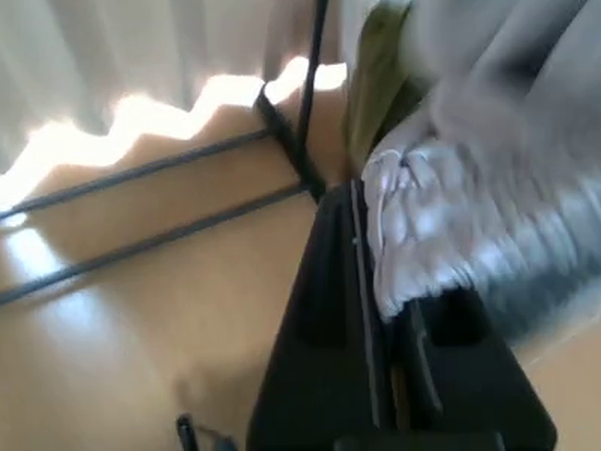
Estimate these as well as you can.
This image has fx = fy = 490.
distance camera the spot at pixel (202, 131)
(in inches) The spot at pixel (202, 131) sits about 43.4 in away.
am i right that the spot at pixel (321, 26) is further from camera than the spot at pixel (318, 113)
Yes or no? No
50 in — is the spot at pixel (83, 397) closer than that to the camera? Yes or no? Yes
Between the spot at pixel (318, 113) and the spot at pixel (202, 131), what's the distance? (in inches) The distance is about 10.3 in.
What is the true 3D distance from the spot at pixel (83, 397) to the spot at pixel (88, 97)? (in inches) It's about 21.0 in.
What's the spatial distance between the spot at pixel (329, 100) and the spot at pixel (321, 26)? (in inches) Straight line: 14.7 in.
